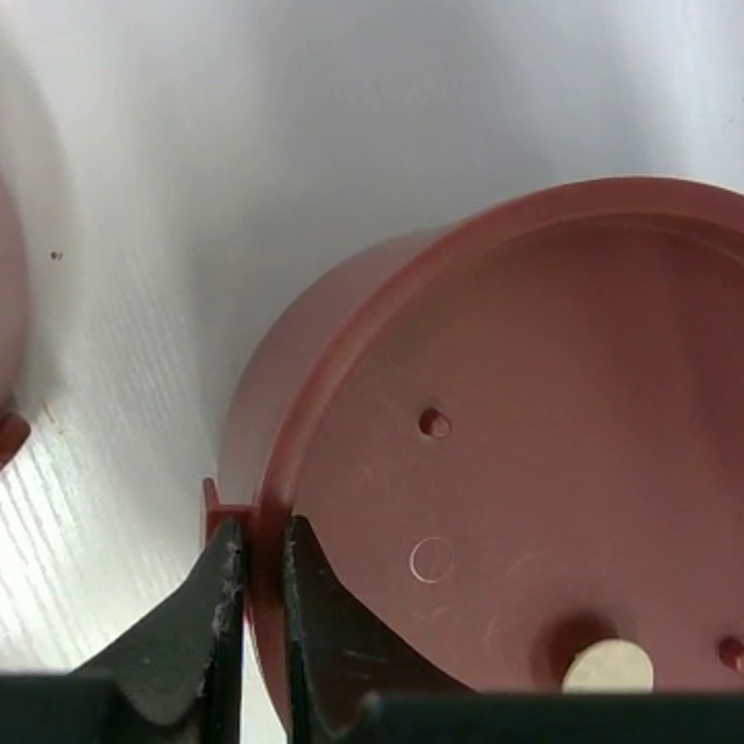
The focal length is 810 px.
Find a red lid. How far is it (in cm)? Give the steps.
Pixel: (552, 422)
Opposite edges: (565, 673), (578, 184)
Size in pixels = √((578 − 565)² + (673 − 184)²) = 489 px
Physical size ≈ 9.7 cm
Depth = focal length × physical size / size in pixels = 810 × 9.7 / 489 = 16.1 cm
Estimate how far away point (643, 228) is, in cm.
15.4
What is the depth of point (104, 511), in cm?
24.4
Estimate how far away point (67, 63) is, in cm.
21.9
